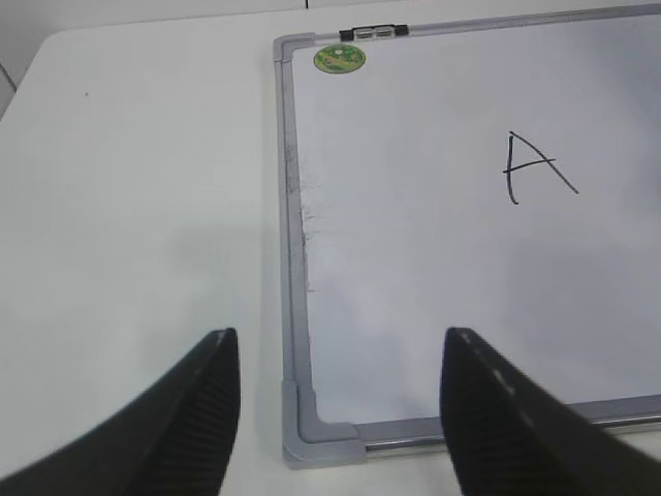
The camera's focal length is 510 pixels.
**Camera distance of the point at x=498, y=218? Report lengths in cm. Return JSON.**
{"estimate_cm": 39.1}

**Compared with the point at x=438, y=254, is the point at x=20, y=202 closer to the camera? Return JSON.**
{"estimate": false}

**I'm trying to figure out if the bare bench at x=135, y=207 or the point at x=187, y=388 is closer to the camera. Which? Return JSON.**
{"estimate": "point at x=187, y=388"}

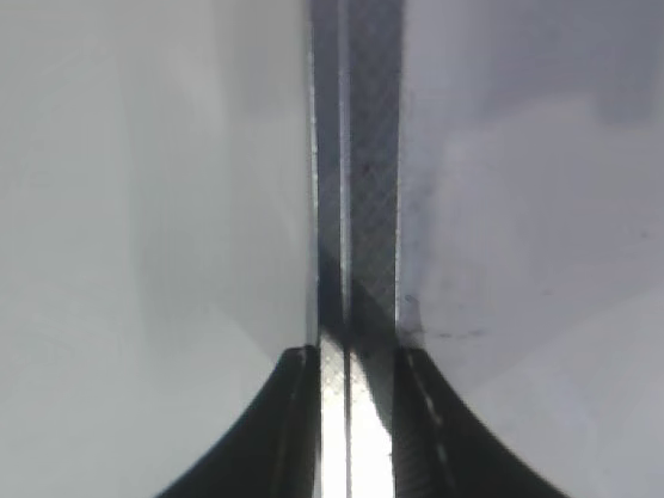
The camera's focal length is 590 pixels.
**Camera distance of the frame strip at x=357, y=149? Report lengths in cm. Return JSON.**
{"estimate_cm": 10.5}

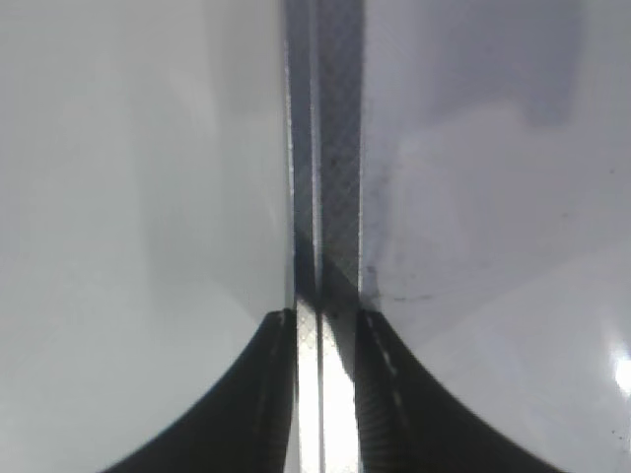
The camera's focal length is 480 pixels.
**Camera distance of the point at x=537, y=38? Report lengths in cm. Return JSON.**
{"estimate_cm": 10.5}

